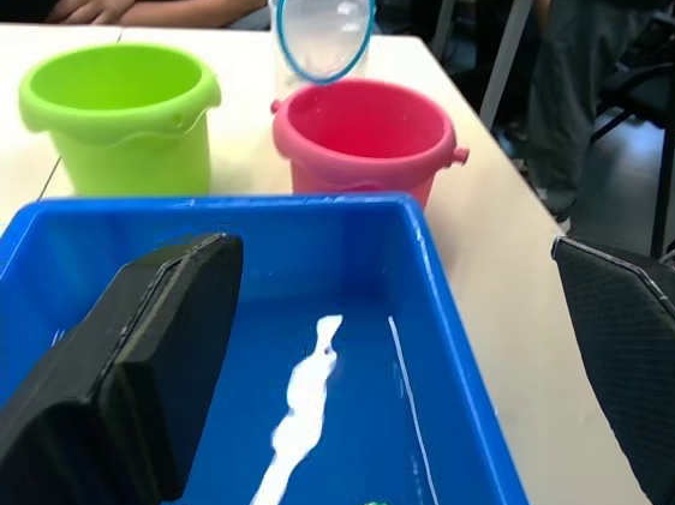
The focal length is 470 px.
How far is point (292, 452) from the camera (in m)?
0.195
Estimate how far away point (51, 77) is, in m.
0.294
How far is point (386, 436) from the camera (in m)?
0.205
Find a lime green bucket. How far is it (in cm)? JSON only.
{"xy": [139, 134], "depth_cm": 26.5}
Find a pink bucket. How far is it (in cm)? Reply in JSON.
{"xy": [386, 142], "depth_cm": 33.5}
